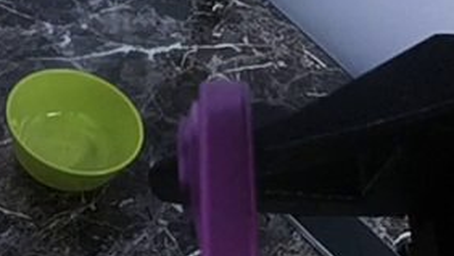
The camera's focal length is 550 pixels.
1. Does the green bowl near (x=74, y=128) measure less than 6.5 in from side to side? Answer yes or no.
yes
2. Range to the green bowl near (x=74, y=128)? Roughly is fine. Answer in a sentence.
The green bowl near (x=74, y=128) is at a depth of 47 cm.
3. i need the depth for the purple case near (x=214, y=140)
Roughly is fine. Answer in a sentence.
The depth of the purple case near (x=214, y=140) is 8 cm.
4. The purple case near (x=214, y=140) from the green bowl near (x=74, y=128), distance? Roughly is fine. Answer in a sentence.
The distance of the purple case near (x=214, y=140) from the green bowl near (x=74, y=128) is about 42 cm.
